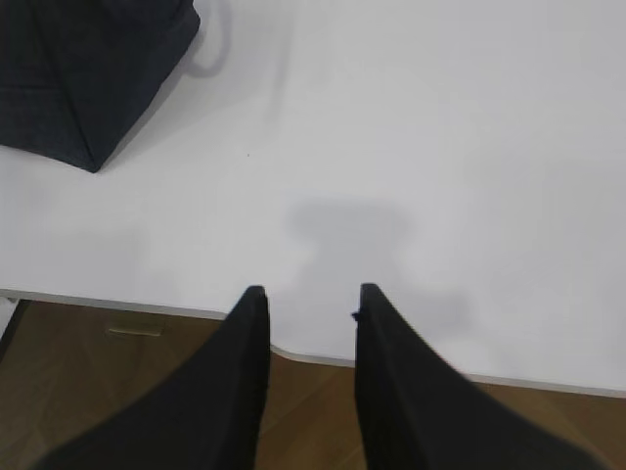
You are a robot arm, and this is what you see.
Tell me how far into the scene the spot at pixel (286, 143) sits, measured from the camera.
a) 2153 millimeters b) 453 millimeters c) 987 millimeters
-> b
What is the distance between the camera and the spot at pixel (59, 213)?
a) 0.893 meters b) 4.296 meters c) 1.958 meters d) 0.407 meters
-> d
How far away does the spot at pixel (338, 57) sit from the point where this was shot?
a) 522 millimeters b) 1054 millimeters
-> a
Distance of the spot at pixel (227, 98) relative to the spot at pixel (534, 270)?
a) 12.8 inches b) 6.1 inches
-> a
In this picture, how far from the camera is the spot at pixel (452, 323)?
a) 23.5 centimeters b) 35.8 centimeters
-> b
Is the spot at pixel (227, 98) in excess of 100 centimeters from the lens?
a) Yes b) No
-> b
